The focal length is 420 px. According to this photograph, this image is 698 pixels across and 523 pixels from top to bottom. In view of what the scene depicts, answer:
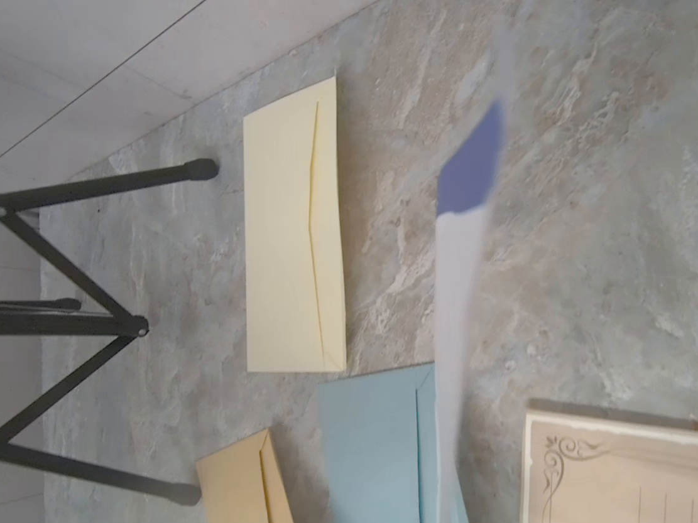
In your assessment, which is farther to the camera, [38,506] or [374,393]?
[38,506]

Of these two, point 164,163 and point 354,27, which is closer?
point 354,27

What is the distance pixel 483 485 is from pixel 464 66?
0.868 ft

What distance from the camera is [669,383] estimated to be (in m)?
0.192

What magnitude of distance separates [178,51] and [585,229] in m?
0.363

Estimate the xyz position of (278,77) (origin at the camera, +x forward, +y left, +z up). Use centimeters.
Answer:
(41.7, 5.7, 14.9)

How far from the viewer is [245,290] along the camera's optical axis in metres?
0.417

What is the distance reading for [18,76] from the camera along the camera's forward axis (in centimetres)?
45.8

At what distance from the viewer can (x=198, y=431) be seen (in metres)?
0.441

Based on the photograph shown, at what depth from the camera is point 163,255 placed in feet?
1.671

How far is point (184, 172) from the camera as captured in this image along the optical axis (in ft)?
1.438

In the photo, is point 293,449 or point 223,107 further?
point 223,107

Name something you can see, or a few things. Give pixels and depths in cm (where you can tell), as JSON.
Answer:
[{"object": "cream envelope", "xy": [293, 233], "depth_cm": 38.3}, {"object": "letter paper", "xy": [457, 285]}]

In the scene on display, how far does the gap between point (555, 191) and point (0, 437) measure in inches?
17.02

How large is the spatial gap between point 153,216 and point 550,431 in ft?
1.525

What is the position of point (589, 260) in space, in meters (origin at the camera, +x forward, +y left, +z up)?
(0.227, -0.141, 0.001)

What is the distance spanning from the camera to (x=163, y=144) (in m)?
0.524

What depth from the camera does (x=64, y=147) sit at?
576mm
